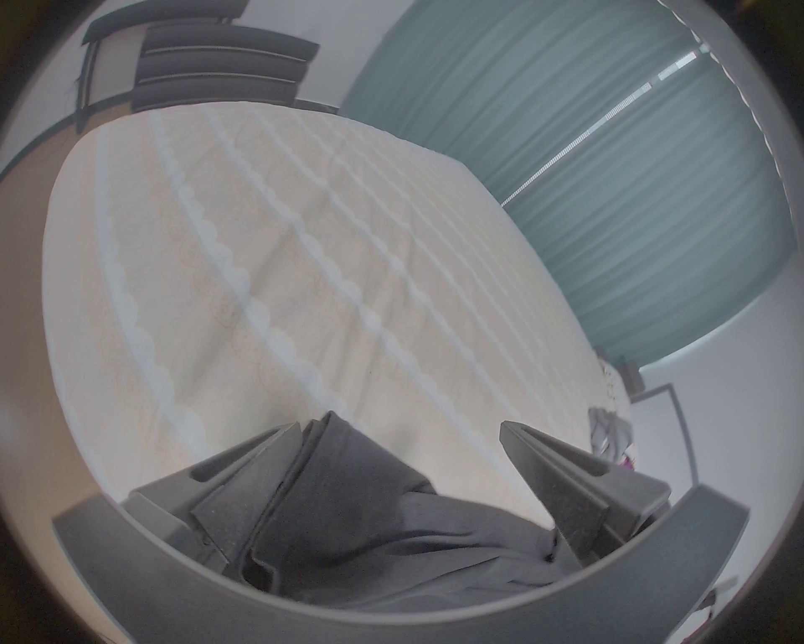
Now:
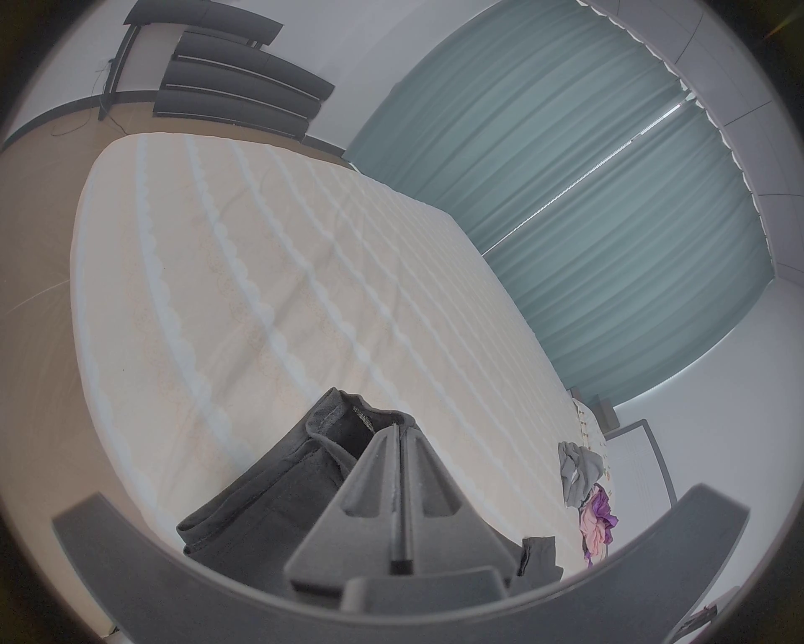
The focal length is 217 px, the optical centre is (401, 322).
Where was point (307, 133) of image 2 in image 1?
[296, 98]
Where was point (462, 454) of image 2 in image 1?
[496, 431]
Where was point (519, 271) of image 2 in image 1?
[539, 222]
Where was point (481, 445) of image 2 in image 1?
[516, 417]
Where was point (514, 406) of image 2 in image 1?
[546, 369]
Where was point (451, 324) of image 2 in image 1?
[475, 278]
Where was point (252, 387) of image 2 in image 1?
[226, 377]
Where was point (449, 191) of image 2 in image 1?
[458, 140]
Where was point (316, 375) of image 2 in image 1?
[311, 353]
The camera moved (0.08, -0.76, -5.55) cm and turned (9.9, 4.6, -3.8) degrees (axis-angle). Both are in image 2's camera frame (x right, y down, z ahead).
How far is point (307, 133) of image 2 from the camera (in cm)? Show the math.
Same point in image 1: (296, 98)
Lens distortion: too large to triangulate
Depth by eye ≈ 148.9 cm
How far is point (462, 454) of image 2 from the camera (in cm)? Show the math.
Same point in image 1: (496, 431)
Lens distortion: too large to triangulate
Depth by eye ≈ 26.8 cm
